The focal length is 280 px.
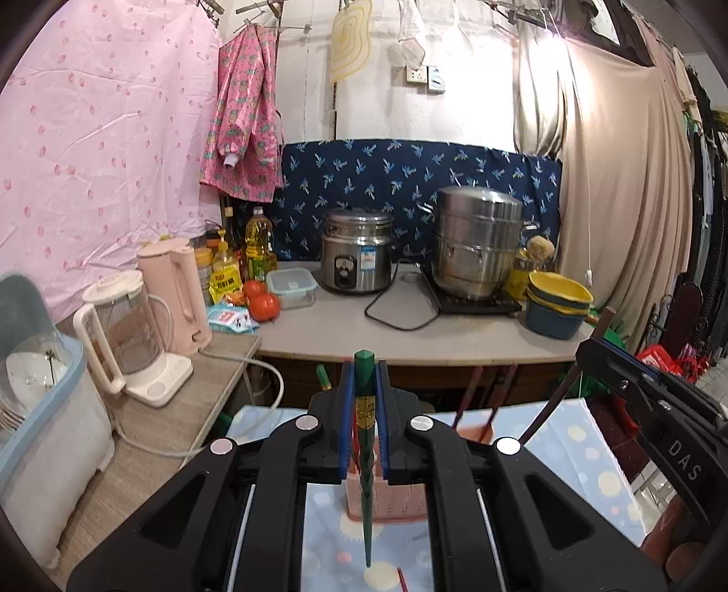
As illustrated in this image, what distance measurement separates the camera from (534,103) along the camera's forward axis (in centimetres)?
82.2

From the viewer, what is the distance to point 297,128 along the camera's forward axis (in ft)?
3.388

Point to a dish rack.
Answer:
(41, 364)

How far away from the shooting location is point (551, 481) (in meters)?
0.047

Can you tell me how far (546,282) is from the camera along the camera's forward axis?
77.4 cm

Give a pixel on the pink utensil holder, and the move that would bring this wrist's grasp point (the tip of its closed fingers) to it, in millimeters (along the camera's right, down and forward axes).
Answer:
[387,501], offset (28, 214, 141)

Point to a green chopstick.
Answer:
(365, 455)

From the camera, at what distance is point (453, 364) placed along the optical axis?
0.628 m

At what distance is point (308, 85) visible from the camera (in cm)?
94.8

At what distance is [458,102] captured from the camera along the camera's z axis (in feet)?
3.139

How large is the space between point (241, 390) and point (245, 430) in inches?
9.07

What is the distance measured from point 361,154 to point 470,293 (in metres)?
0.650

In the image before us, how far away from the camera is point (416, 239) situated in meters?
1.150

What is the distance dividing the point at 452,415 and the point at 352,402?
49.4cm

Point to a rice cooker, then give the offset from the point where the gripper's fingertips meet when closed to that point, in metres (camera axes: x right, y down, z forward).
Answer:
[357, 254], offset (-0.019, -0.159, 0.716)

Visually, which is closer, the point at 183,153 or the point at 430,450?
the point at 430,450

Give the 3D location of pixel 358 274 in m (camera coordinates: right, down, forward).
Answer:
(-0.017, -0.065, 0.871)

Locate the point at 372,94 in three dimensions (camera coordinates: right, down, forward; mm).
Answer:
(36, -856, 967)

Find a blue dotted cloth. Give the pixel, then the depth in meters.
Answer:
(568, 455), 0.359 meters

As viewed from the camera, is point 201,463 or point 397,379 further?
point 397,379

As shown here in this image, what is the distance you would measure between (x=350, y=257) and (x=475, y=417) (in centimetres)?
57.1

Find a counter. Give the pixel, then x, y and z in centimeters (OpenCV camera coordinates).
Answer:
(455,337), at (24.2, 11.0, 71.3)

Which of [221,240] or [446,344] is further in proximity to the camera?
[221,240]
